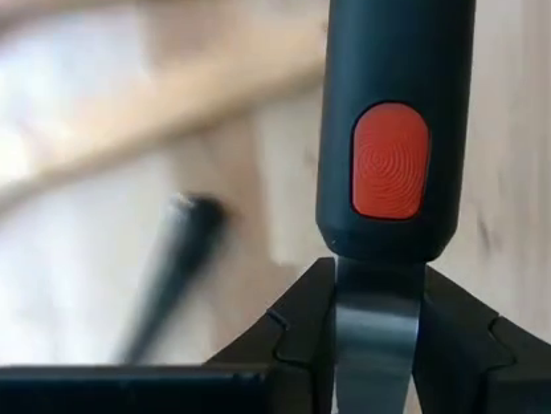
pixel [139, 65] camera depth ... 20.1 cm
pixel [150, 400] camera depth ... 3.6 cm
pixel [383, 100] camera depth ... 7.7 cm
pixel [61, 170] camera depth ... 21.5 cm
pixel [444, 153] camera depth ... 7.7 cm
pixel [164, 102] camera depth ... 19.7 cm
